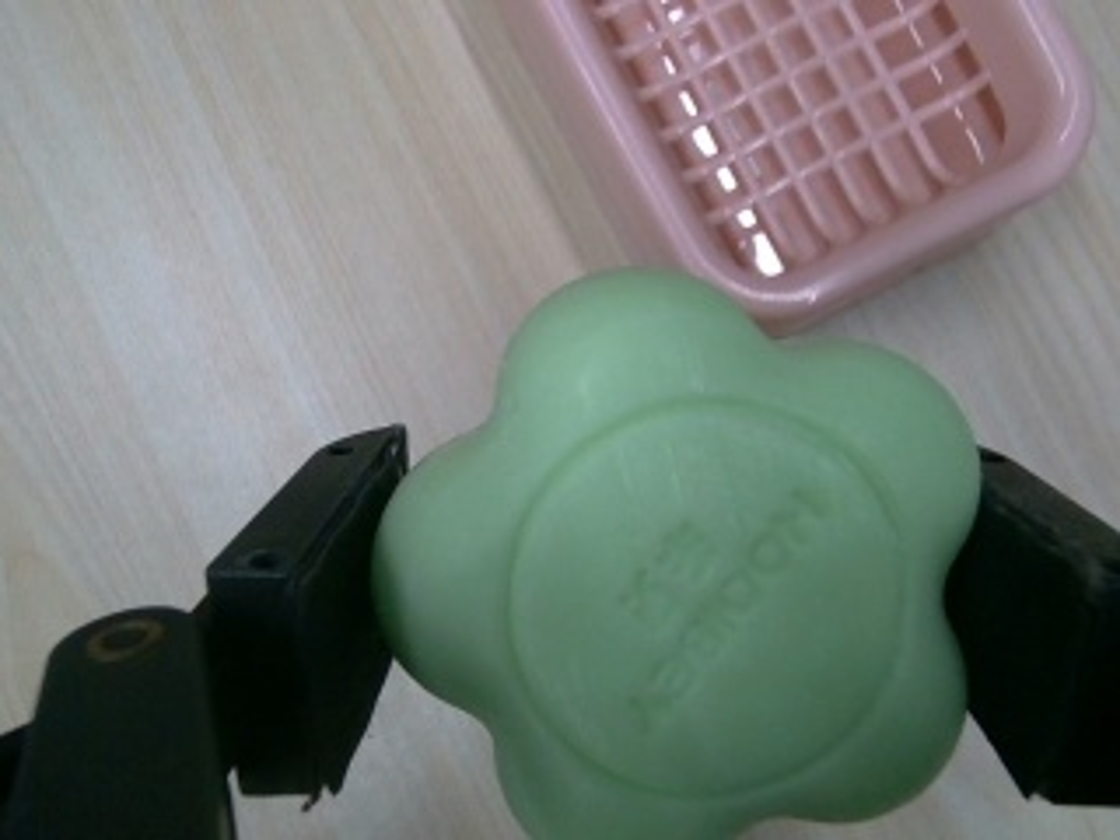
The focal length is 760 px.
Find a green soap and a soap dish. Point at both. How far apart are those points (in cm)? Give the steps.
Green soap: at (677, 579), depth: about 6.7 cm
Soap dish: at (813, 120), depth: about 15.5 cm
Offset across the image: about 8.5 cm
Depth offset = 15.5 - 6.7 = 8.8 cm
Total distance = sqrt(offset across the image^2 + depth offset^2) = sqrt(8.5^2 + 8.8^2) = 12.2 cm
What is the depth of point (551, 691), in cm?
6.9
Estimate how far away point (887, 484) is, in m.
0.07
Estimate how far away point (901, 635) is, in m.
0.07
